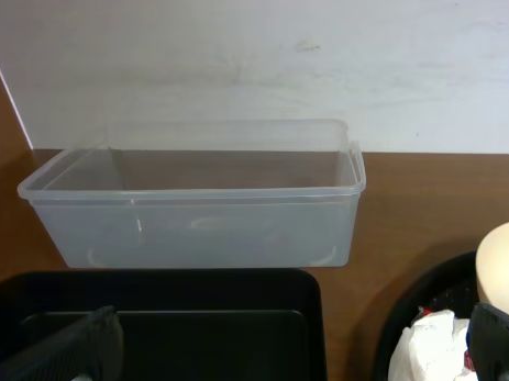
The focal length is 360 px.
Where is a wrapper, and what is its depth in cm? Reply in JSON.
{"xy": [428, 351], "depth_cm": 21.8}
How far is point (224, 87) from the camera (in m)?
0.57
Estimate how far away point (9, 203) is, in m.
0.49
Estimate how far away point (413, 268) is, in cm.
36.4
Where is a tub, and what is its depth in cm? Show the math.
Pixel: (192, 209)
Edge pixels: (23, 198), (360, 192)
Apparent span = sqrt((360 - 23)^2 + (198 - 192)^2) = 337 px
Real span: about 29.0 cm
Distance from the camera = focal length * real span / apparent span = 360 * 29.0 / 337 = 31.0 cm
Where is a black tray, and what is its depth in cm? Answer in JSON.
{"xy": [165, 328], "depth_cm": 29.6}
